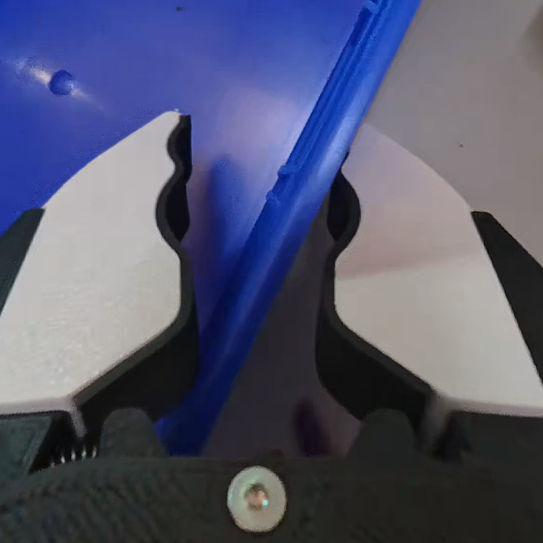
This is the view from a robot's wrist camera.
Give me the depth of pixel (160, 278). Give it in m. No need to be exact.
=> 0.08
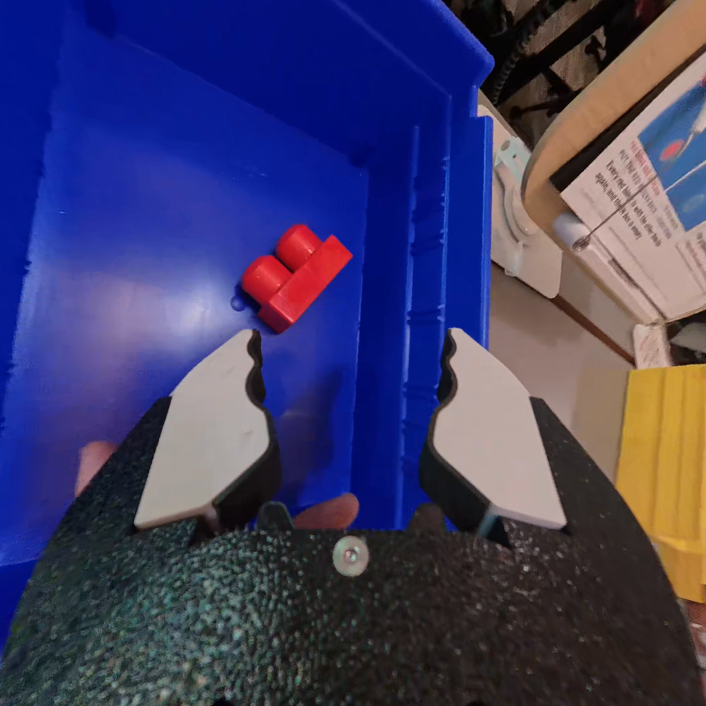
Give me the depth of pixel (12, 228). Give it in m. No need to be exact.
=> 0.12
